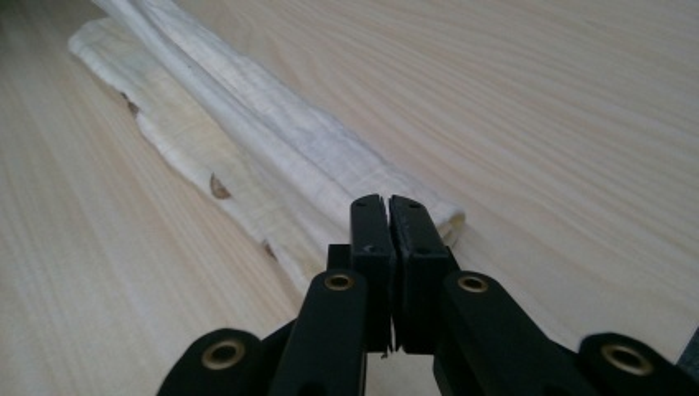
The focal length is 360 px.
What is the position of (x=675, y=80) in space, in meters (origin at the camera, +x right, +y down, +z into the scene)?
(0.189, -0.069, 0.206)

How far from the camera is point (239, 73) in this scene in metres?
0.208

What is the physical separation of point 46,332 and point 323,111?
0.163 m

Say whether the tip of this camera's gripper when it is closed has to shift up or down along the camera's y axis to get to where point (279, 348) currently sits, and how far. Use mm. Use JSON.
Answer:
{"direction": "down", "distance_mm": 18}

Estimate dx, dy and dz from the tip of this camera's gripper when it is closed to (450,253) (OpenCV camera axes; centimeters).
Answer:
(1.4, 0.4, -3.1)

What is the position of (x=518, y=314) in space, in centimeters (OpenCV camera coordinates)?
(2.9, 2.0, 6.0)

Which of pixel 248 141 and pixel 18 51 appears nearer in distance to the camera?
pixel 248 141

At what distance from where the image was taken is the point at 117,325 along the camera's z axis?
5.68 inches

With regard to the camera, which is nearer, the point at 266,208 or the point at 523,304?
the point at 523,304

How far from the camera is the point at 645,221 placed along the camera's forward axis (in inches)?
6.18

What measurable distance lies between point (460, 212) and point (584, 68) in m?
0.147

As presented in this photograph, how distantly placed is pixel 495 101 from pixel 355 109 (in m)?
0.080

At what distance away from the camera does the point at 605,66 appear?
216 millimetres

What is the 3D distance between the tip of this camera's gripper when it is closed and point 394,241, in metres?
0.024

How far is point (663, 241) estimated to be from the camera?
0.151 metres

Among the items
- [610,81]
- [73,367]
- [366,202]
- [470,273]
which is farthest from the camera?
[610,81]

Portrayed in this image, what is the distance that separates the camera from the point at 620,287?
0.142 metres

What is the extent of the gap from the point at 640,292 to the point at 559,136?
0.085 metres

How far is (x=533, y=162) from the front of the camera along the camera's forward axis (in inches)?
7.04

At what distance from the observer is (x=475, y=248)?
0.154m

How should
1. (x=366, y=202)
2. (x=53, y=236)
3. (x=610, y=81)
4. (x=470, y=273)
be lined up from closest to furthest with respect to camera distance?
(x=470, y=273) < (x=366, y=202) < (x=53, y=236) < (x=610, y=81)

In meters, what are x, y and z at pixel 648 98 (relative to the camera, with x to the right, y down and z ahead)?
(0.168, -0.056, 0.199)

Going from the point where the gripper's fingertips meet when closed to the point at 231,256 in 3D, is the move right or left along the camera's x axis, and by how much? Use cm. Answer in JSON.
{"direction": "left", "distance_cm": 6.1}

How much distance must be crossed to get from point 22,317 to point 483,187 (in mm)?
210

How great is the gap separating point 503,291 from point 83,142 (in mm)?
233

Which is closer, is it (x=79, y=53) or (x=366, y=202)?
(x=366, y=202)

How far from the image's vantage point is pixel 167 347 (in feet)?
0.454
